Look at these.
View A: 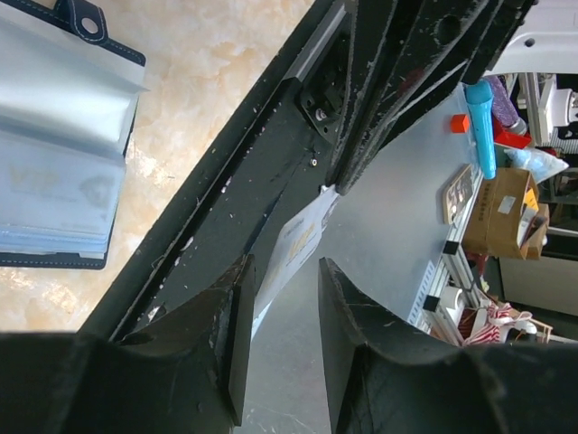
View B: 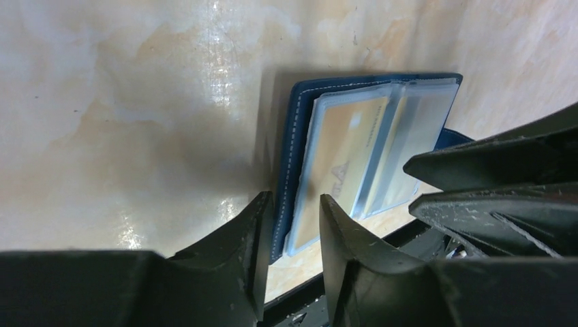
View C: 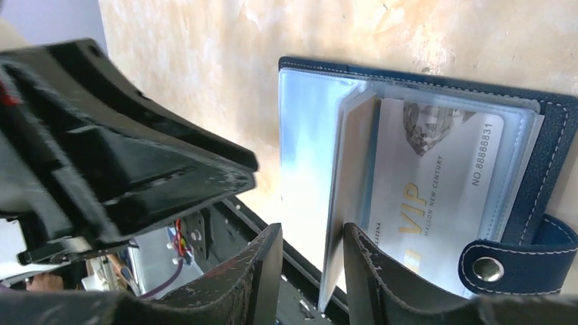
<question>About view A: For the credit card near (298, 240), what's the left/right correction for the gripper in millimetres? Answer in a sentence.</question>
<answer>The side offset from the fingertips to the credit card near (298, 240) works out to 7 mm to the right.</answer>
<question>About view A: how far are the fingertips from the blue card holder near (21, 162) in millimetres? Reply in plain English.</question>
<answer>Distance from the fingertips to the blue card holder near (21, 162): 178 mm.</answer>
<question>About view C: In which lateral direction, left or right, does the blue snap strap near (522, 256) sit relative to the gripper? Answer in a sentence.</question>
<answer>Compared with the jaws, the blue snap strap near (522, 256) is off to the right.</answer>
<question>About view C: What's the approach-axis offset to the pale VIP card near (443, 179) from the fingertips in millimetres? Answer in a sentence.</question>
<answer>The fingertips would come level with the pale VIP card near (443, 179) after a forward move of 10 mm.</answer>
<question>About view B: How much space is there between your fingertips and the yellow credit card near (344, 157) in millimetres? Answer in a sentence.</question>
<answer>The distance from the fingertips to the yellow credit card near (344, 157) is 38 mm.</answer>
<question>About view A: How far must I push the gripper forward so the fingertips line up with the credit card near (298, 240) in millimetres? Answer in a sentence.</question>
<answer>The approach-axis offset between the TCP and the credit card near (298, 240) is 24 mm.</answer>
